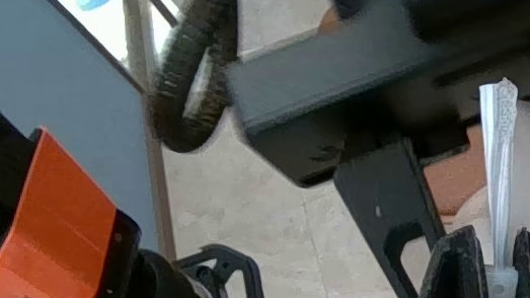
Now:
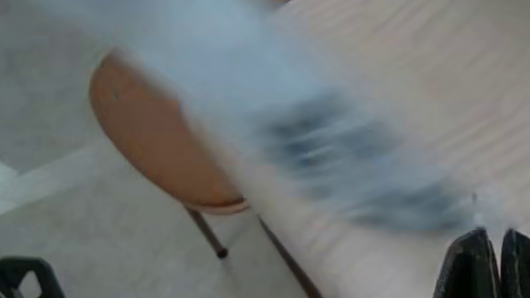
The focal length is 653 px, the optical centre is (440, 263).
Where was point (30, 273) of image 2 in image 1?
[238, 272]
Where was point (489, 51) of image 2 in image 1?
out of view
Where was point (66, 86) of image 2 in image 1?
out of view
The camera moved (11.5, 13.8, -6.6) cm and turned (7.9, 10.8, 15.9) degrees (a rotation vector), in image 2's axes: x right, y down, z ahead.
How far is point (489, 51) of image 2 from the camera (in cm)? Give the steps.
In image 1: out of view, so can't triangulate
Estimated depth ~ 38.5 cm
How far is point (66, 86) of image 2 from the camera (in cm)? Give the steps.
In image 1: out of view, so can't triangulate
Estimated depth ~ 191.9 cm
